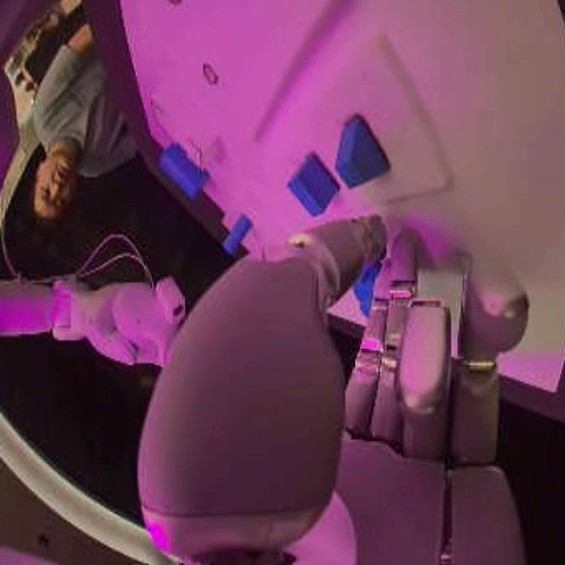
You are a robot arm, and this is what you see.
**Question:** How far is point (278, 109) from where the picture was taken? Report lengths in cm.
**Answer:** 11.1 centimetres

**Question:** How far is point (456, 194) from where the picture was taken? Report lengths in cm.
**Answer:** 7.2 centimetres

**Question:** How far is point (284, 208) from where the picture was taken? Report lengths in cm.
**Answer:** 19.3 centimetres

**Question:** How far is point (233, 123) from where the picture was taken? Report lengths in cm.
**Answer:** 14.1 centimetres

**Question:** How far is point (256, 131) from where the picture was taken? Report lengths in cm.
**Answer:** 13.0 centimetres

**Question:** How far is point (253, 128) from where the picture was taken? Report lengths in cm.
**Answer:** 12.9 centimetres

**Question:** How far from point (456, 194) is point (256, 131)? Report lengths in cm.
**Answer:** 11.5 centimetres

**Question:** Point (481, 248): less than 4.2 centimetres from camera? Reply YES or NO.
**Answer:** NO

